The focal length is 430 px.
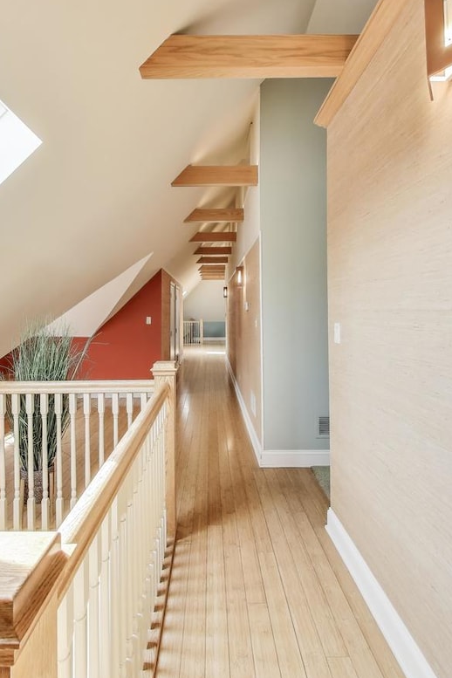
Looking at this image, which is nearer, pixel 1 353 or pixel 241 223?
pixel 1 353

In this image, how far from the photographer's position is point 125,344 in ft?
21.2

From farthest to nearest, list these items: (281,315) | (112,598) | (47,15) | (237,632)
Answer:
(281,315) → (237,632) → (47,15) → (112,598)

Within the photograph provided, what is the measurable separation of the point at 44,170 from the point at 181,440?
9.62 ft

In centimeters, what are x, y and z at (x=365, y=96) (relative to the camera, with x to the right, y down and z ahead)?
(63, -109, 187)

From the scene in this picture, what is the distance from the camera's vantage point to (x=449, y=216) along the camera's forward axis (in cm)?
124

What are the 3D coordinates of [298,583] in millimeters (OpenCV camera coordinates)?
(347, 1163, 2137)

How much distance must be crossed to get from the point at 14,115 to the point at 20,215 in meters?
0.58

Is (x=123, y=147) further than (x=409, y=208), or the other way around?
(x=123, y=147)

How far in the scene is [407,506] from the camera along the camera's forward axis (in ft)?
5.13

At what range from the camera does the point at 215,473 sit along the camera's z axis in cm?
350

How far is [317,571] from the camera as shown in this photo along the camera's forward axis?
7.31 feet

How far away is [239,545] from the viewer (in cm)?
246

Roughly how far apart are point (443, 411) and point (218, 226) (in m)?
8.43

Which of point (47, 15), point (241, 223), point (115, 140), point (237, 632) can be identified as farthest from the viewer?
point (241, 223)

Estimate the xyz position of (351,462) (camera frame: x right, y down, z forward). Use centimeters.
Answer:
(62, 61, 220)

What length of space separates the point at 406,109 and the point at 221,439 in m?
3.50

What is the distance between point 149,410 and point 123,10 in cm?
163

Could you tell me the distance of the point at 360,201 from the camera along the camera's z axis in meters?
1.97

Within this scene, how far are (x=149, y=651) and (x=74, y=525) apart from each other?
1241mm

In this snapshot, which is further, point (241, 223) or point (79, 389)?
point (241, 223)

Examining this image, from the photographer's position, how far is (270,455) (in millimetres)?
3623

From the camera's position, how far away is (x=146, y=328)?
649 cm
